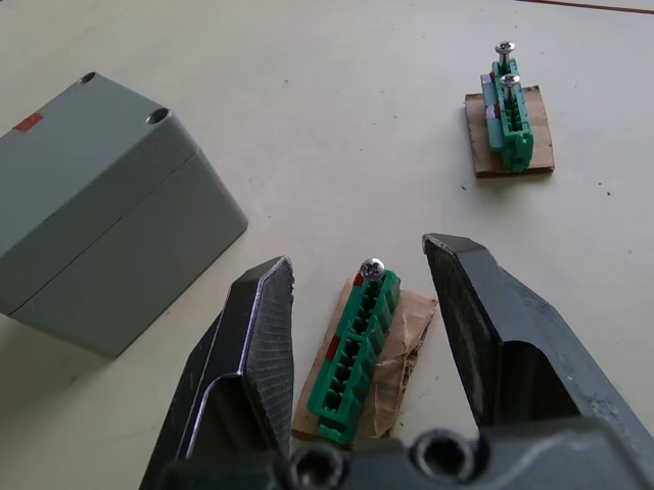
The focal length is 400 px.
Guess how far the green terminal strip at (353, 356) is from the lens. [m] 0.114
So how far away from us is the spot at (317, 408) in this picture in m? 0.107
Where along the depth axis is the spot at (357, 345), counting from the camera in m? 0.116
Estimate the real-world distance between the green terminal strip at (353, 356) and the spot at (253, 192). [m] 0.091
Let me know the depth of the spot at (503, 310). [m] 0.066
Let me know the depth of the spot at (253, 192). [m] 0.175
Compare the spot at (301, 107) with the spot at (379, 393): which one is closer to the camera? spot at (379, 393)
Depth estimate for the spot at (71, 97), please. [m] 0.142
